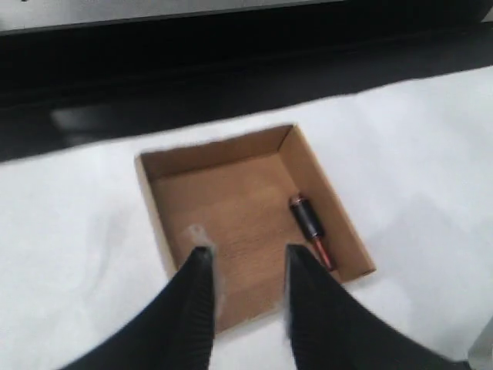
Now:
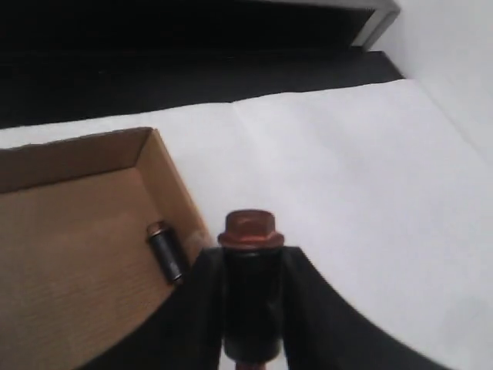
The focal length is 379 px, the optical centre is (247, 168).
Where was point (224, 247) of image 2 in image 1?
moved
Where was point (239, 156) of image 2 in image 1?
[361, 142]
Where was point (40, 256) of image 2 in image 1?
[220, 214]
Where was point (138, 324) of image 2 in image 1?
[286, 266]
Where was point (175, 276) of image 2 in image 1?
[312, 234]
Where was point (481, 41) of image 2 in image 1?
out of view
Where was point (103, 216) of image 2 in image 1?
[258, 188]
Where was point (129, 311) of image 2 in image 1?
[280, 256]
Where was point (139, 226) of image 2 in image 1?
[283, 196]
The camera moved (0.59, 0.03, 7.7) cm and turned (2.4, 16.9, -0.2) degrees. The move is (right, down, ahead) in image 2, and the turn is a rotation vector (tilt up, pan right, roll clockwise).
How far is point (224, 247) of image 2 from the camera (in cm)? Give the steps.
Same point in image 1: it moved, so can't triangulate
Depth ≈ 10.8 cm
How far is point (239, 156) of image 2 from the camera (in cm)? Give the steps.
Same point in image 1: (361, 142)
Lens distortion: small
Without the rotation = (361, 142) rotated by (-2.4, -16.9, 0.2) degrees = (246, 159)
Parallax in x = 246 - 239 = 7 px, too small to triangulate
Depth ≈ 33.7 cm
